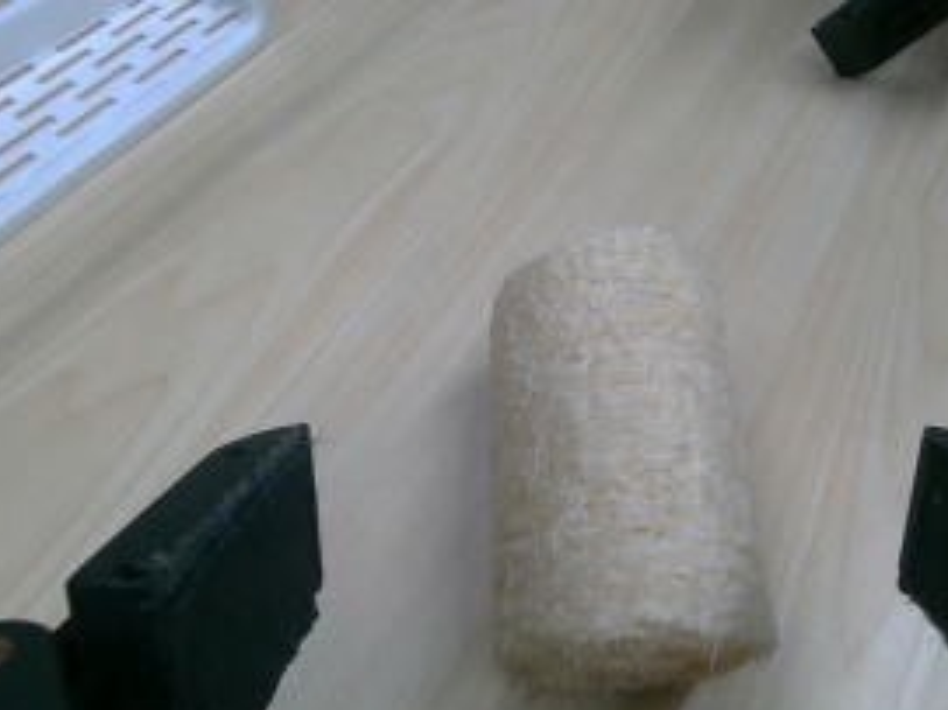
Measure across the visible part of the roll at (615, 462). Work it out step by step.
Real size ≈ 4.3 cm
Edges: (496, 484), (741, 440)
Apparent size = √((741 - 496)² + (484 - 440)²) = 249 px
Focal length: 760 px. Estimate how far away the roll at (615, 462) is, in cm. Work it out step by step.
Depth = focal length × real size / apparent size = 760 × 4.3 / 249 = 13.1 cm
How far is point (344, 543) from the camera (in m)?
0.16
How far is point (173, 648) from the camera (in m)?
0.06
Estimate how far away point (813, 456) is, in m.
0.18
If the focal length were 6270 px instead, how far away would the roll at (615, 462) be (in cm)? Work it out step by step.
Depth = focal length × real size / apparent size = 6270 × 4.3 / 249 = 108.3 cm
